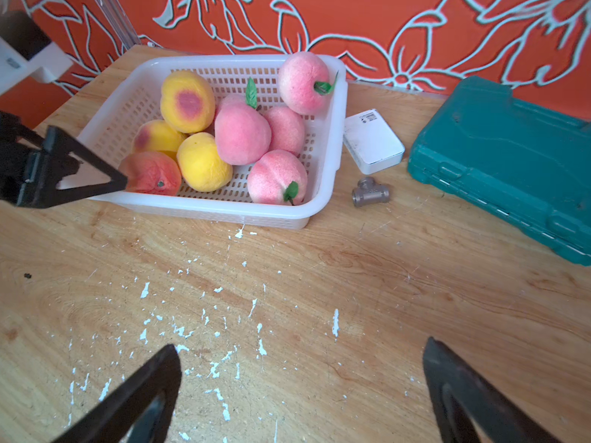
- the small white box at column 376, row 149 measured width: 3 inches.
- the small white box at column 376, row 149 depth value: 15 inches.
